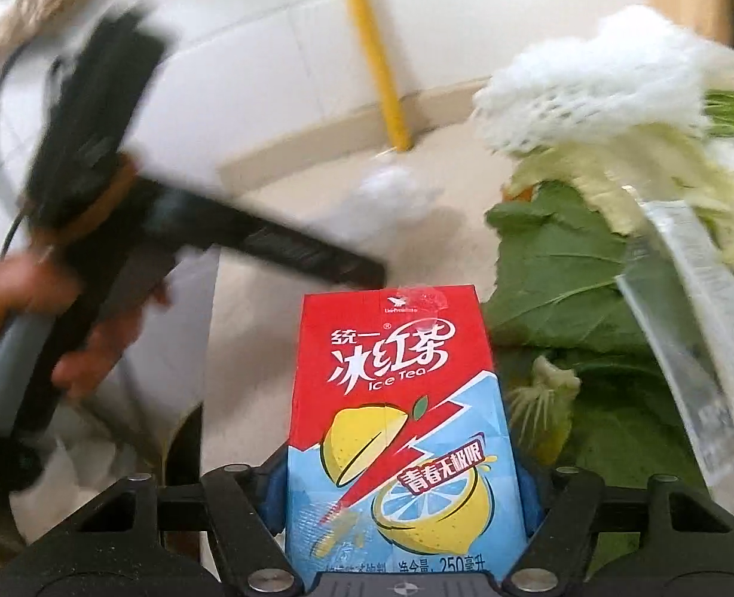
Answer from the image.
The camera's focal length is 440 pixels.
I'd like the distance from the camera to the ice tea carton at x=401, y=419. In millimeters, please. Roughly 117 millimeters.
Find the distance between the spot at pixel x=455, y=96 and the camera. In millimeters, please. About 434 millimeters.
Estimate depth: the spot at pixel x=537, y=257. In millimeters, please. 199 millimeters, roughly.
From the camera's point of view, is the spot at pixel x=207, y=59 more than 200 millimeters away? yes
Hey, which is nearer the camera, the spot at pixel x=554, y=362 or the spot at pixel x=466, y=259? The spot at pixel x=554, y=362 is nearer.
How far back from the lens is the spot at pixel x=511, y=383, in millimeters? I'd say 189 millimeters.
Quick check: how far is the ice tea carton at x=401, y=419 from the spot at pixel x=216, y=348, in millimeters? Best guess: 199 millimeters.
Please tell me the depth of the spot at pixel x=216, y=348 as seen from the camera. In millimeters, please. The spot at pixel x=216, y=348 sits about 283 millimeters away.
